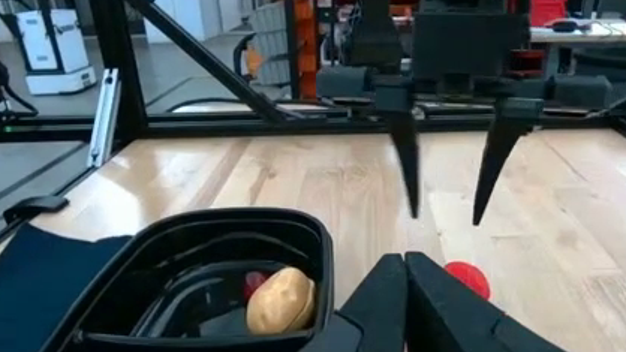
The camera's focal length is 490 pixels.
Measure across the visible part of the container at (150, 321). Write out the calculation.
Actual span ≈ 17.4 cm
Edges: (44, 344), (332, 262)
Apparent span = √((332 − 44)² + (344 − 262)²) = 299 px
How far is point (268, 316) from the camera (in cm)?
30.7
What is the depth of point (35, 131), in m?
0.72
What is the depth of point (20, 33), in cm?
334.3
